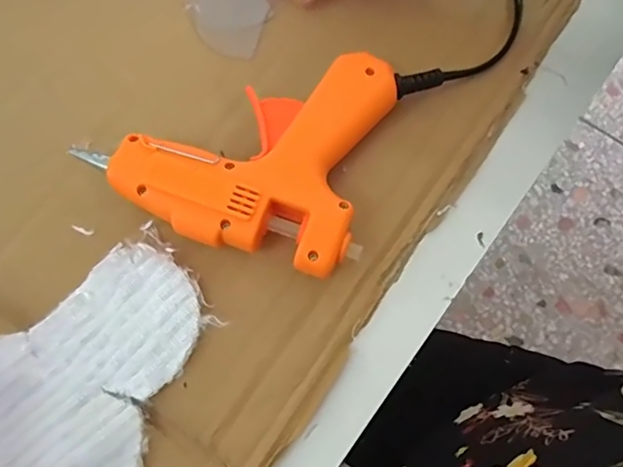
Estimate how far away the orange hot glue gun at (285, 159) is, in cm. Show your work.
Endpoints: (107, 180), (394, 73)
Real span ~ 14.7 cm
Apparent span = sqrt((394 - 107)**2 + (180 - 73)**2) = 306 px
Focal length ~ 530 px
Depth = focal length * real span / apparent span = 530 * 14.7 / 306 = 25.5 cm
